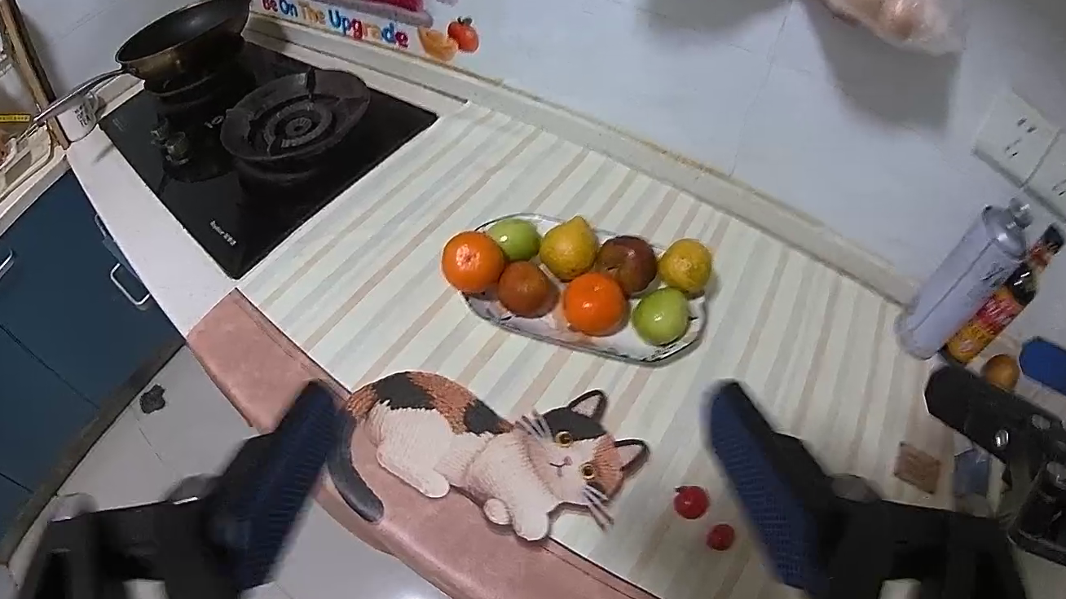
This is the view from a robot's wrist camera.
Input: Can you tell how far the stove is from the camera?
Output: 71.7 cm
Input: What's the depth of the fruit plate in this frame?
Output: 50.2 cm
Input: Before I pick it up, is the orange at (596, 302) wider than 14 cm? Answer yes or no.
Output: no
